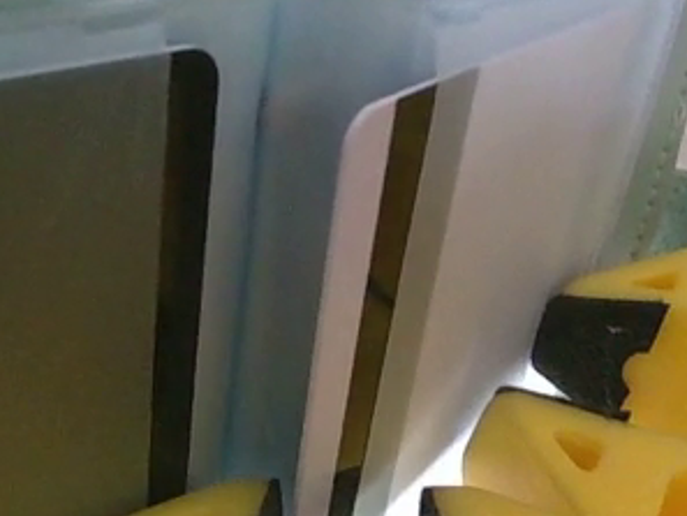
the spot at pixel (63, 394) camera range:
3 inches.
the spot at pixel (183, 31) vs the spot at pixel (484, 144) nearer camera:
The spot at pixel (183, 31).
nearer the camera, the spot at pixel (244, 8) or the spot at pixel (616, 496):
The spot at pixel (244, 8).
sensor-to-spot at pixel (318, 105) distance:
3 inches.
